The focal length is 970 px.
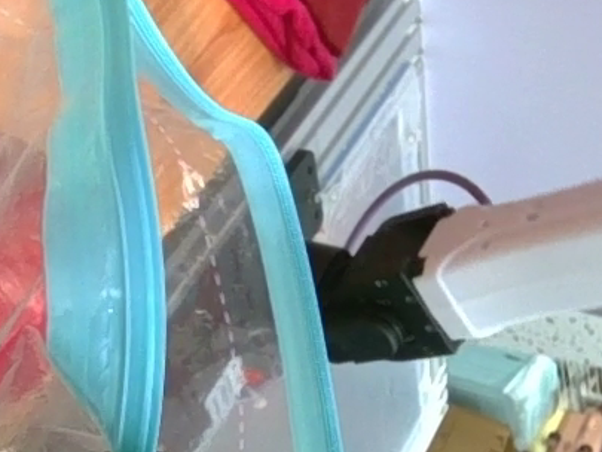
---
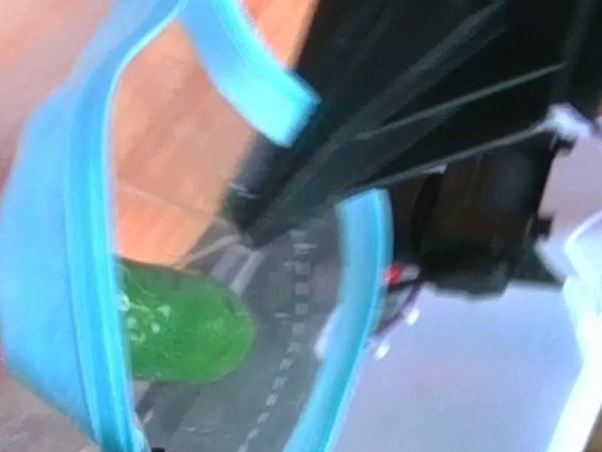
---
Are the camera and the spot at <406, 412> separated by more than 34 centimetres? Yes.
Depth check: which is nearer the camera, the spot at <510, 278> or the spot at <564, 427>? The spot at <510, 278>.
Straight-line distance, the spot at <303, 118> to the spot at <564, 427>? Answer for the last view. 87.9 centimetres.
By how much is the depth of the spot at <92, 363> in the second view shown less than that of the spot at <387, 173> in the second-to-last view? 72.7 centimetres.
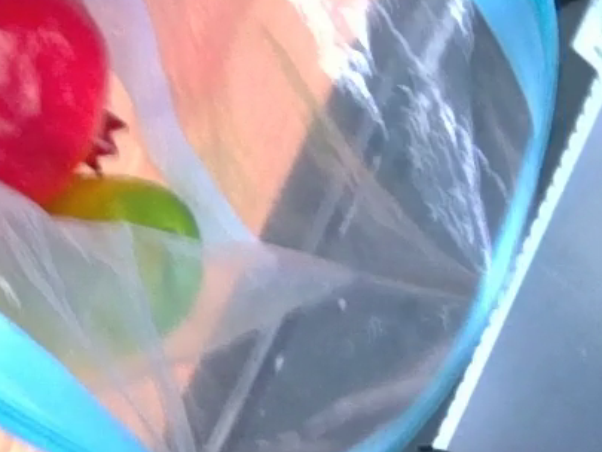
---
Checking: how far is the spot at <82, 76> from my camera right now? 21.5 centimetres.
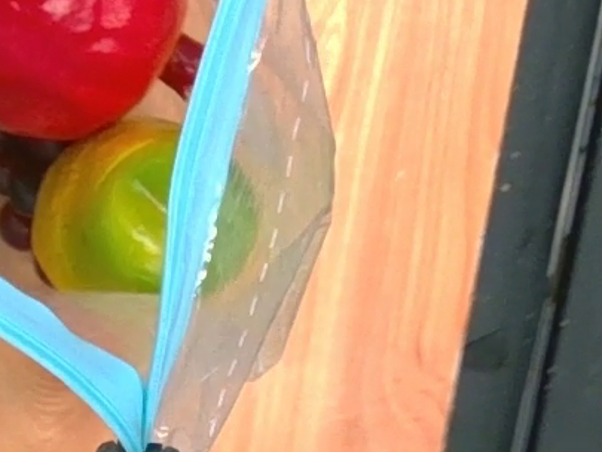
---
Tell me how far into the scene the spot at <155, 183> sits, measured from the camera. 26.1 centimetres.
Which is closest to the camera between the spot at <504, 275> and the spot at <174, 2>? The spot at <174, 2>.
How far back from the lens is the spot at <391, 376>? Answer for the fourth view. 40.6 centimetres.
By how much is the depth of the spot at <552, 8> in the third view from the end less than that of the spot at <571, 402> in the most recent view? 20.5 centimetres.
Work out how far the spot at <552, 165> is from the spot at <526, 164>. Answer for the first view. 2.1 centimetres.
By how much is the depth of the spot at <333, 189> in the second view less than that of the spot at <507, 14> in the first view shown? 57.5 centimetres.
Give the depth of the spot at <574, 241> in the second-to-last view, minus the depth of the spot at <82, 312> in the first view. 44.8 centimetres.
